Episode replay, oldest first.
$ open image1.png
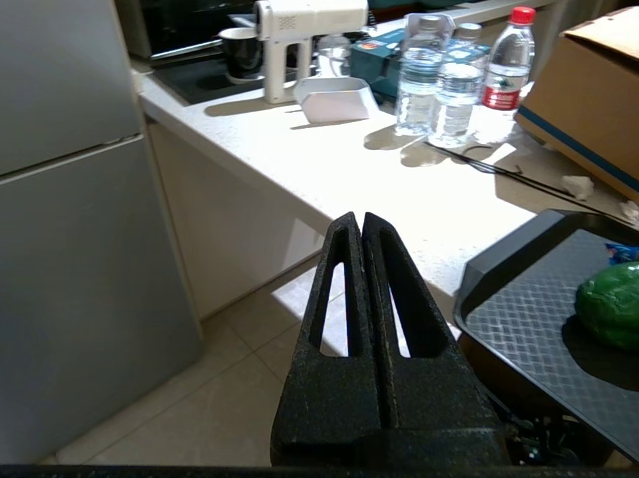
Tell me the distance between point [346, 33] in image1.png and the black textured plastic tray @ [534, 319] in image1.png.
69.9 centimeters

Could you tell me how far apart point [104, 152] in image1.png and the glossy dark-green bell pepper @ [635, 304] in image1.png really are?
88.4 centimeters

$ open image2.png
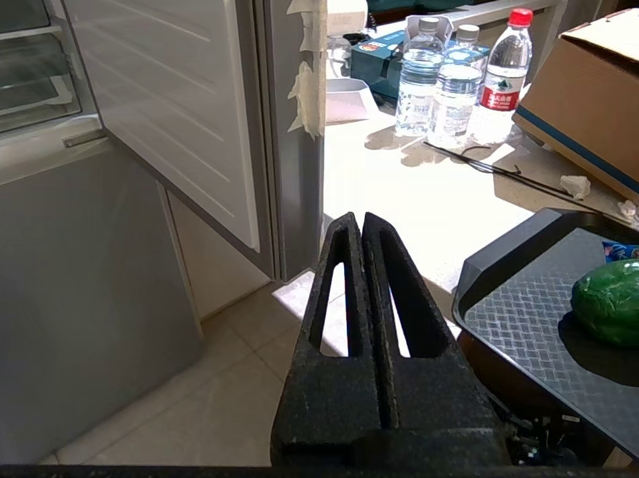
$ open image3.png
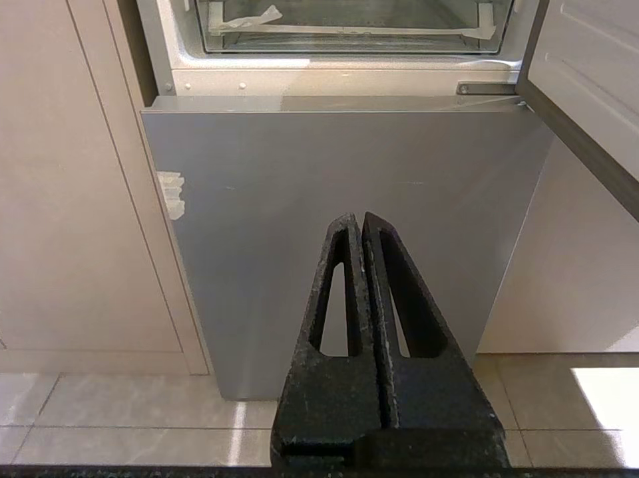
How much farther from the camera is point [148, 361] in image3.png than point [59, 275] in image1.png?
21.8 centimeters

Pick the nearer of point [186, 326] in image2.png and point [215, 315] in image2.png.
Point [186, 326] in image2.png

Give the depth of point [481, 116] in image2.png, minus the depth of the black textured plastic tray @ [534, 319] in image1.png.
28.9 centimeters

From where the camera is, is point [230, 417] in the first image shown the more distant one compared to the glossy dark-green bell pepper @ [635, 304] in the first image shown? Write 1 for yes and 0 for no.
1

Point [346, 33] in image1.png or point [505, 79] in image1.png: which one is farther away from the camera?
Point [346, 33] in image1.png

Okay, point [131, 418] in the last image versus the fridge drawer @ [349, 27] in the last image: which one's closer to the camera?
The fridge drawer @ [349, 27] in the last image

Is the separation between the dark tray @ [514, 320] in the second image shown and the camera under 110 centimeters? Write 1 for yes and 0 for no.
1

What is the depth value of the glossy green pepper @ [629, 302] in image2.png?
40.5 centimeters

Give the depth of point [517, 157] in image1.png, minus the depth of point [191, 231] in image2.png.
-50.5 centimeters

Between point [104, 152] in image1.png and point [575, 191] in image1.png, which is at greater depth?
Point [104, 152] in image1.png

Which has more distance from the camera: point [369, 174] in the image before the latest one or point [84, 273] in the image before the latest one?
Point [84, 273] in the image before the latest one

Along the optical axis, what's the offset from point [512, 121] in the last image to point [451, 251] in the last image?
15.6 centimeters

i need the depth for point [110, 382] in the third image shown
114.1 centimeters

